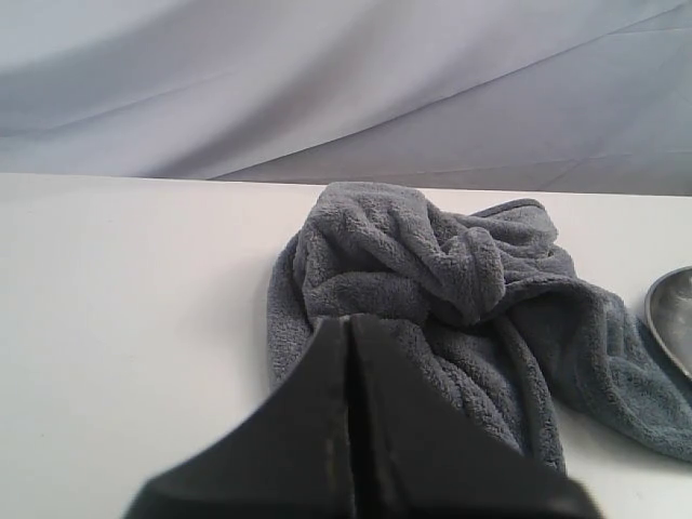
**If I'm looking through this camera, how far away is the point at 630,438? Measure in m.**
0.350 metres.

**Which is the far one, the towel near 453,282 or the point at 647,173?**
The point at 647,173.

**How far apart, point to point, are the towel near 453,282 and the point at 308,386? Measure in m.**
0.278 metres.

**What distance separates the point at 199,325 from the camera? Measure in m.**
0.449 metres.

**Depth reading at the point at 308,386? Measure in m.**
0.084 metres.

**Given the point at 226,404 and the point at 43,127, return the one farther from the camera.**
The point at 43,127.

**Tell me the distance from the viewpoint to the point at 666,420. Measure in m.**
0.345 metres.

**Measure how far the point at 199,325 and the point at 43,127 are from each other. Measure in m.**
0.849 metres.

